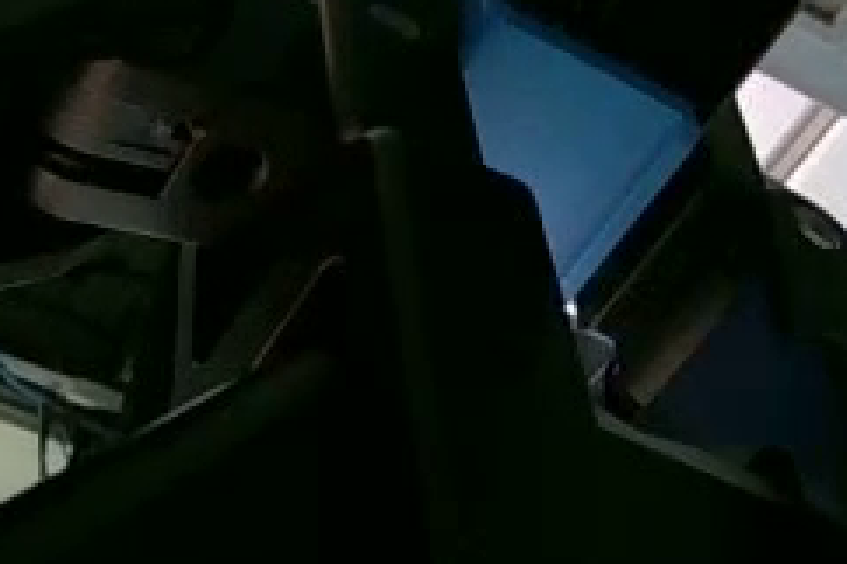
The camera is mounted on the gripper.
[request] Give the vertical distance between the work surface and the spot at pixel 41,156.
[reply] Approximately 7.8 in.
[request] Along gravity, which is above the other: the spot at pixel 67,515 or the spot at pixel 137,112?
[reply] The spot at pixel 67,515.
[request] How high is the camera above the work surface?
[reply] Approximately 11.3 in.
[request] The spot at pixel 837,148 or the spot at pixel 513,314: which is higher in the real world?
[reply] The spot at pixel 513,314.
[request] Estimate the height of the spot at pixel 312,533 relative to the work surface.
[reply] Approximately 9.2 in.
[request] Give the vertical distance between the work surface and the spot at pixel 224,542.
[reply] Approximately 9.3 in.
